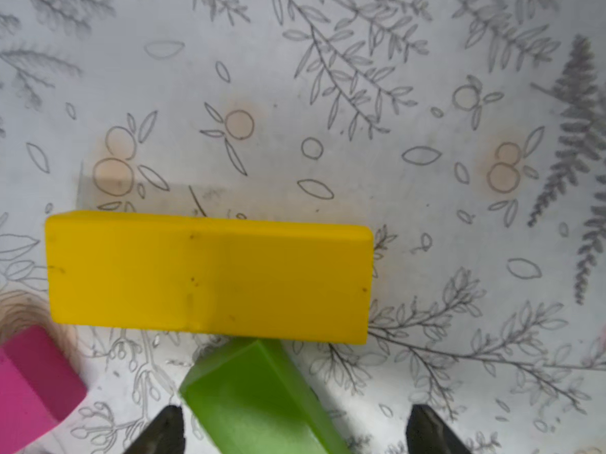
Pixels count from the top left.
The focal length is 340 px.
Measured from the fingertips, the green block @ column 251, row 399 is 15mm away.
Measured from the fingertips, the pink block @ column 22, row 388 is 85mm away.
